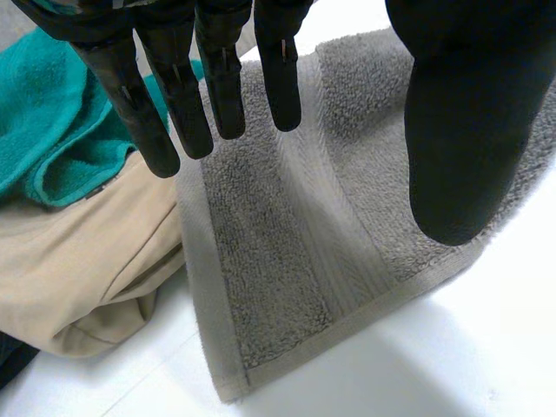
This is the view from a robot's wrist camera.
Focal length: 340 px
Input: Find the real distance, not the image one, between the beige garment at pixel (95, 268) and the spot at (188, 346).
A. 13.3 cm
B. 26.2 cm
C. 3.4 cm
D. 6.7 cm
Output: D.
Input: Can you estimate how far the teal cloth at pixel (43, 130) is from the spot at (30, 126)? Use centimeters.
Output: 2.1 cm.
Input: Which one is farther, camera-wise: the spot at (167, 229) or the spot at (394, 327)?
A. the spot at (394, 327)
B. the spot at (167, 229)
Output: B.
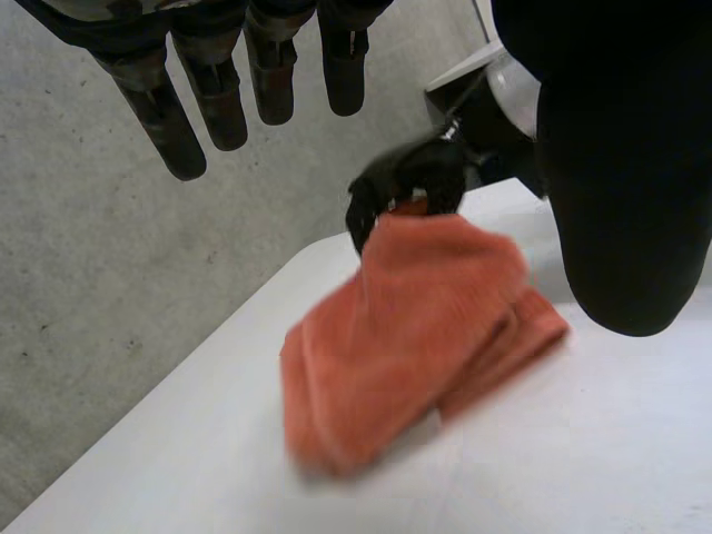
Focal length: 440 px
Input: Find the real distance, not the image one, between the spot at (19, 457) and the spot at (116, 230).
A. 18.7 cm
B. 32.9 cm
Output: B.
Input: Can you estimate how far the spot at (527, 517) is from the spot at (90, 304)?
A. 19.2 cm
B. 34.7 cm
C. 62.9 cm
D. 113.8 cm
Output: C.
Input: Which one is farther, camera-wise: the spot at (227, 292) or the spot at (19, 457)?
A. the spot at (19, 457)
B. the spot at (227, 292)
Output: B.
